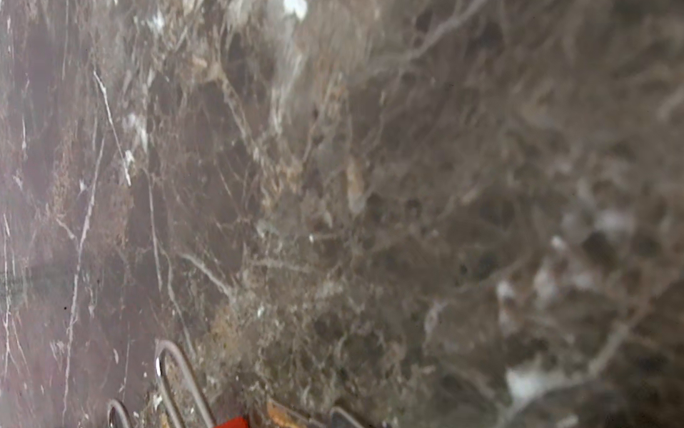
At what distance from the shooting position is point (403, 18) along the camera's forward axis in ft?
0.341

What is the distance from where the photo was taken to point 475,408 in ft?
0.326

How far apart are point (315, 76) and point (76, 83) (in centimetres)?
18.2

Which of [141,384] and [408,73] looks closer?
[408,73]

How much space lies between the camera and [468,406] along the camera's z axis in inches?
3.97

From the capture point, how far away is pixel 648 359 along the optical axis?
76mm

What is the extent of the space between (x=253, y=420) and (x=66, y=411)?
0.291 metres

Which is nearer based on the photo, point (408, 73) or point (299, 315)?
point (408, 73)

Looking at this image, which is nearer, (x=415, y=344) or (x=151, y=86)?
(x=415, y=344)

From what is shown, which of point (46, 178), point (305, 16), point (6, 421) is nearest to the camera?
point (305, 16)

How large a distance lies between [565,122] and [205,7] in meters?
0.119

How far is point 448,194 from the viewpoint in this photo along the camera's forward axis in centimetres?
10.0

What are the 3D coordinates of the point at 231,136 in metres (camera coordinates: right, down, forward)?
(-0.035, -0.022, 0.155)

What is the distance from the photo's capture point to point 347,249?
122 mm

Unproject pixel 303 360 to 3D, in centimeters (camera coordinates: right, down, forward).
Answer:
(-1.2, 4.2, 14.1)

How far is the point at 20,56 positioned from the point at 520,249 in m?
0.349

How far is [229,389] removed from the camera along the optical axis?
176 mm

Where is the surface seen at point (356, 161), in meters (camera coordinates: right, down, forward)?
(0.004, -0.011, 0.117)

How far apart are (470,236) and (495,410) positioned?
34 mm

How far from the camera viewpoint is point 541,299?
0.087 m

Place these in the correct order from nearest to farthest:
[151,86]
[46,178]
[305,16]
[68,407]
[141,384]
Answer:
[305,16] < [151,86] < [141,384] < [46,178] < [68,407]

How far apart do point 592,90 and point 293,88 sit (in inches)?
2.97

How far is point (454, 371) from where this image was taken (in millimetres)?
102
